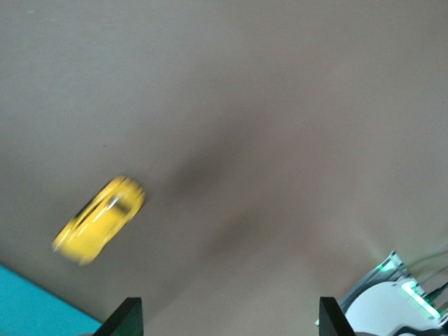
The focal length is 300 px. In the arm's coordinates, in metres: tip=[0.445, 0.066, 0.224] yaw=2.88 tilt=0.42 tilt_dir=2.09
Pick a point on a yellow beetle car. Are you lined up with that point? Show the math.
Yellow beetle car: at (87, 234)
Where the gripper would land: (185, 175)
Offset right in the image ≈ -0.113 m
Offset up in the image ≈ -0.042 m
Image right, in the arm's axes = (cos(yaw), sin(yaw)) = (cos(2.88), sin(2.88)) = (-0.966, 0.259)
Image up, in the arm's axes = (-sin(yaw), cos(yaw)) = (-0.259, -0.966)
Move = offset right × image right + offset up × image up = -0.113 × (-0.966, 0.259) + (-0.042) × (-0.259, -0.966) = (0.120, 0.011) m
Target = tip + move = (0.445, 0.066) + (0.120, 0.011) = (0.565, 0.077) m
Length of the move = √(0.120² + 0.011²) = 0.121 m
Lined up (within 0.02 m)? 0.121 ≥ 0.02, so no
